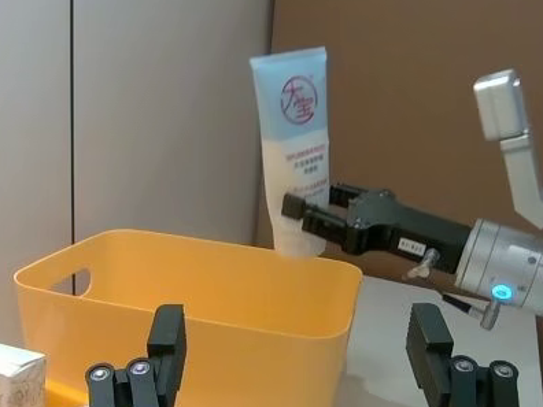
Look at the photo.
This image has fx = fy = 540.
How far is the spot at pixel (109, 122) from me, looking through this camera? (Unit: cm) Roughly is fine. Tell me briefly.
It's roughly 62cm from the lens.
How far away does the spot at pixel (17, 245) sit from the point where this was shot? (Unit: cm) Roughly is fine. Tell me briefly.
52cm, roughly.
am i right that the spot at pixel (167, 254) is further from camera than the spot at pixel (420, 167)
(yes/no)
No
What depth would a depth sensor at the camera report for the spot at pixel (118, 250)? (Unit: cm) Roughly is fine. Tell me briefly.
Roughly 63cm from the viewpoint.
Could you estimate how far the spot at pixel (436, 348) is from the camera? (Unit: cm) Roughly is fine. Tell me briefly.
I'd say 16cm.
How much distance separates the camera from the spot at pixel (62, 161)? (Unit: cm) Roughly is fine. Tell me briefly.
The spot at pixel (62, 161) sits about 56cm away.
